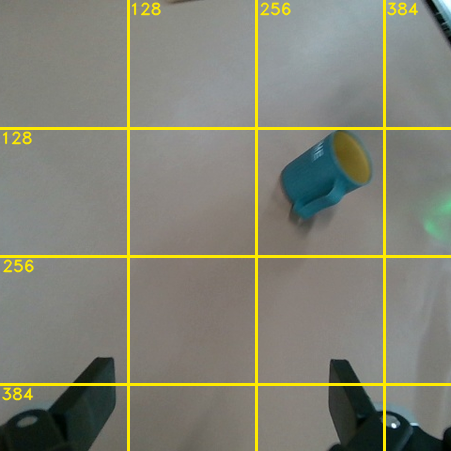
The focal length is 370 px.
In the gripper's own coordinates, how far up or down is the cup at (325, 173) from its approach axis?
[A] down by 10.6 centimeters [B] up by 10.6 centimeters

B

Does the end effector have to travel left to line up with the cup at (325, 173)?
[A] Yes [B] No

B

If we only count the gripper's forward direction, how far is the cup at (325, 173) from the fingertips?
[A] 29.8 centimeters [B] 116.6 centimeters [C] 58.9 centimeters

A

